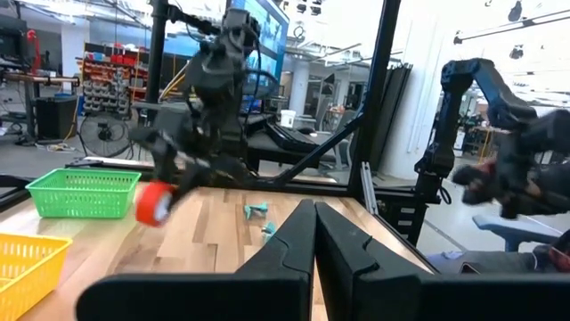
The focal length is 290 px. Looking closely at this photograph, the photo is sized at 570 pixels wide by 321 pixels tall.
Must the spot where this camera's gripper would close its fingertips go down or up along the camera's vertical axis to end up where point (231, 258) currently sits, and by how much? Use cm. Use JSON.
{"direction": "down", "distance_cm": 12.9}

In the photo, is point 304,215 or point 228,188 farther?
point 228,188

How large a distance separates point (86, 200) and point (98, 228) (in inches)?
2.40

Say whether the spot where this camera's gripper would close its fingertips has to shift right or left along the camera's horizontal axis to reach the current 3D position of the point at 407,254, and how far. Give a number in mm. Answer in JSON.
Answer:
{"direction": "right", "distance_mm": 219}

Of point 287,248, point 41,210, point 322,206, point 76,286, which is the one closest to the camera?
point 287,248

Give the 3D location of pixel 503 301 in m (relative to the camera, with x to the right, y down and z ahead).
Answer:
(0.027, 0.017, 0.035)

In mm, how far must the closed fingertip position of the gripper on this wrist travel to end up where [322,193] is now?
710

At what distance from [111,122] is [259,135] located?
2.839 metres

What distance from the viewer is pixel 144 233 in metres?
0.482

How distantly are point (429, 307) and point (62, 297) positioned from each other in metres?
0.418

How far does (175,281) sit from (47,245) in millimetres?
413

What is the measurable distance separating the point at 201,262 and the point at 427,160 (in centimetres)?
69.9

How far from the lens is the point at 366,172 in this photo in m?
0.796

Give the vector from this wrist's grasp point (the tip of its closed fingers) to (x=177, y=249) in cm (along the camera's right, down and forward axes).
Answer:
(-18.4, 11.6, 34.4)

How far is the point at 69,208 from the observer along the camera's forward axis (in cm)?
48.8

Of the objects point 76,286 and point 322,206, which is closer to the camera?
point 322,206

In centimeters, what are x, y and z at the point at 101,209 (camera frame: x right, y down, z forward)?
(-32.6, 8.1, 50.2)

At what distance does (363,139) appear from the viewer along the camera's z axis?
0.771 metres

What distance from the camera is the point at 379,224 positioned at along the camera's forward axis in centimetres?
67.4

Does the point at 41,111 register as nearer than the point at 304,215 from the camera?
No

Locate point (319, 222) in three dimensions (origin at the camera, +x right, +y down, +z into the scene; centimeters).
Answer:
(1.0, 1.8, 8.8)

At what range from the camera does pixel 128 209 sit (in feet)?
1.806

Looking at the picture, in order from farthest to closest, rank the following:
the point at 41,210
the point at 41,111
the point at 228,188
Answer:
the point at 41,111, the point at 228,188, the point at 41,210

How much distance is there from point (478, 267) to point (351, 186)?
1.309ft

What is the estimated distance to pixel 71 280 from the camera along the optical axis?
34.9 centimetres

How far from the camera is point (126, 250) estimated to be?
0.428m

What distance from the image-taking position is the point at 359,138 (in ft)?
2.520
